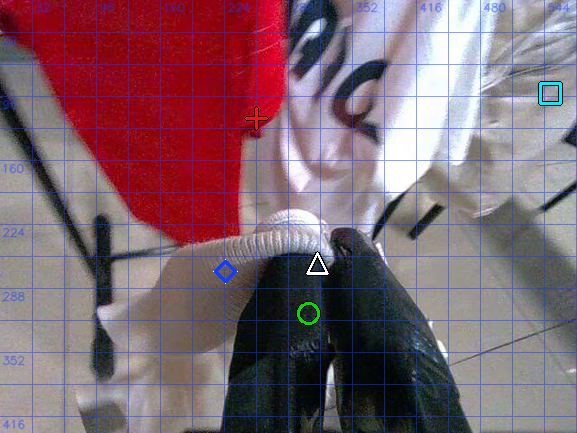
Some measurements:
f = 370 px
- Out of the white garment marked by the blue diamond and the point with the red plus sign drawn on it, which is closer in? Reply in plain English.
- The white garment marked by the blue diamond is nearer.
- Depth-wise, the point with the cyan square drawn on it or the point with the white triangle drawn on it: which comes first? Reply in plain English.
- The point with the white triangle drawn on it.
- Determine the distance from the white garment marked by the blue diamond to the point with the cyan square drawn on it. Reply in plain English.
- 23 in
